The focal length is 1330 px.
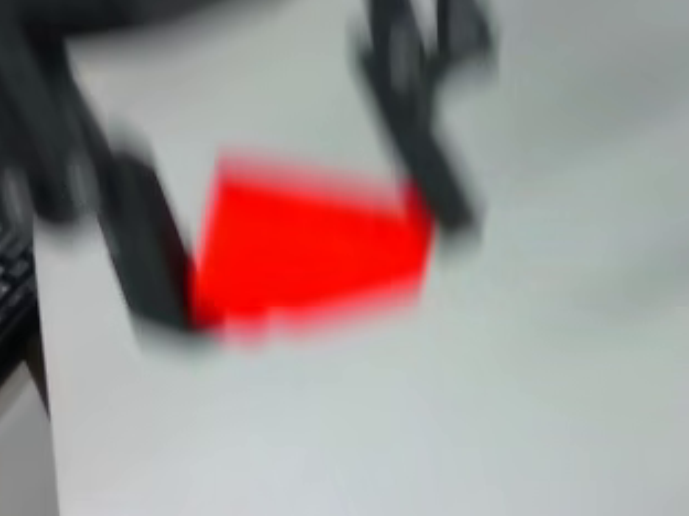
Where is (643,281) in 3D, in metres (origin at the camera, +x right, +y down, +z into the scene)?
(0.087, 0.007, 0.384)

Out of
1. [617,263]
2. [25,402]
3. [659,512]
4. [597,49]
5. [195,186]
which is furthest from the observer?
[25,402]

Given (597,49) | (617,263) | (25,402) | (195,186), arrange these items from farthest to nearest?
(25,402) → (195,186) → (597,49) → (617,263)

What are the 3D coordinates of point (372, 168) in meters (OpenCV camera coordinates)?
(0.010, -0.032, 0.474)

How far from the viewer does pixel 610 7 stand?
460 mm

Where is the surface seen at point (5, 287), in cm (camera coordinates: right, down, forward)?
(-21.7, 1.9, 87.4)

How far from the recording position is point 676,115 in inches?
16.33

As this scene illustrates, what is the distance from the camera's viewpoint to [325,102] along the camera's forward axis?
0.51m

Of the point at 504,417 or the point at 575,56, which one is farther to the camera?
the point at 575,56

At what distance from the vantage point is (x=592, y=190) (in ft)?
1.36

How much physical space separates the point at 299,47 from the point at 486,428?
21.6 centimetres

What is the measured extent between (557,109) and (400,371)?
4.15 inches

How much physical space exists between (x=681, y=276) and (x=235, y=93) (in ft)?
0.75

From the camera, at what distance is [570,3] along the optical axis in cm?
47.1

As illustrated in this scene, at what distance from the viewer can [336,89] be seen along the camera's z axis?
1.678 feet

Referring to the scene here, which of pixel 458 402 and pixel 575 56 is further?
pixel 575 56

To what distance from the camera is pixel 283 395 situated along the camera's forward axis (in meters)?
0.43

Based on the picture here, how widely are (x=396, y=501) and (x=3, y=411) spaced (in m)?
0.51

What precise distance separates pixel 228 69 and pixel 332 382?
0.604 feet

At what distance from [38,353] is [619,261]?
54.0 cm

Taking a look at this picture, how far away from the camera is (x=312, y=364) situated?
0.43m

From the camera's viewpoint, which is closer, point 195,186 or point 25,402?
point 195,186

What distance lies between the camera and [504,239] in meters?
0.42
